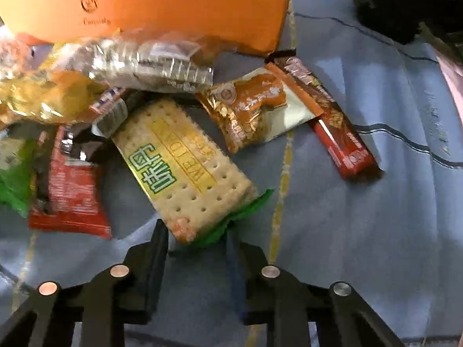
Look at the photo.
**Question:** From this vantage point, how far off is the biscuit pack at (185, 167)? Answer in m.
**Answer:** 0.130m

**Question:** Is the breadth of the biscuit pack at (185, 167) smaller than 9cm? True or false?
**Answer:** true

